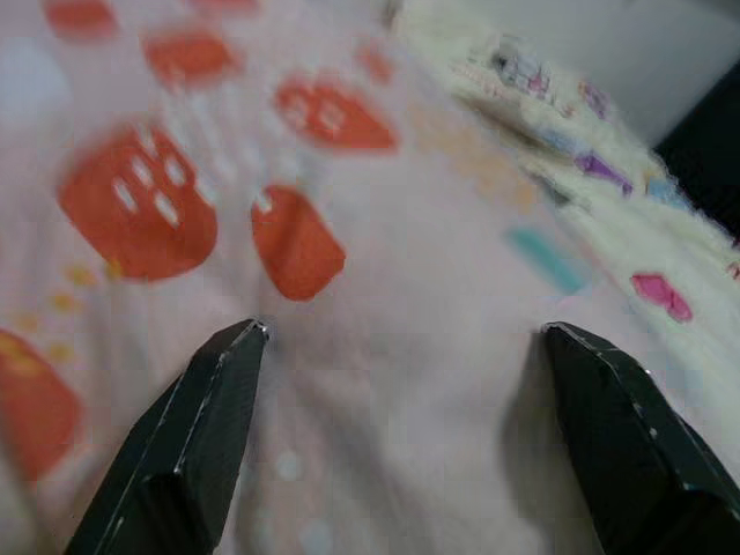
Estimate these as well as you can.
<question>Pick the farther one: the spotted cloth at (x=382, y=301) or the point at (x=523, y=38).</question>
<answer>The point at (x=523, y=38), I'd say.</answer>
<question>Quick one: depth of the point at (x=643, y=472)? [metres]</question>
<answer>Its depth is about 0.072 m.</answer>
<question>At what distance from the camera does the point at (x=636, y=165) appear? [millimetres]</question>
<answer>It's roughly 806 mm from the lens.</answer>
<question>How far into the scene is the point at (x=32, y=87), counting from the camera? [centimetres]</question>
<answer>Roughly 13.2 cm.</answer>
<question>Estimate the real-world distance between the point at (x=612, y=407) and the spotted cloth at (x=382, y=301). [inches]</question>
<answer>My estimate is 2.0 in.</answer>
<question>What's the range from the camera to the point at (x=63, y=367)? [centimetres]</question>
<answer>About 10.7 cm from the camera.</answer>
